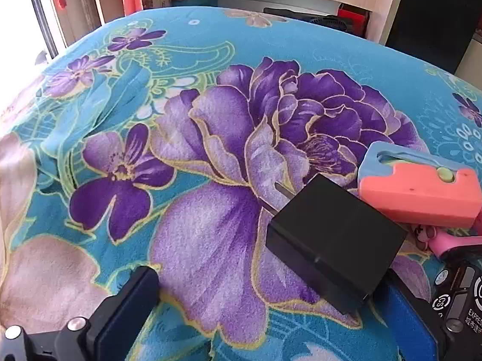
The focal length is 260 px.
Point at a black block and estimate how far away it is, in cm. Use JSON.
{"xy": [338, 239], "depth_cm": 10.1}
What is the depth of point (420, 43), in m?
0.84
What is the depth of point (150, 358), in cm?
8.9
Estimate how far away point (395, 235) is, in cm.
10.1
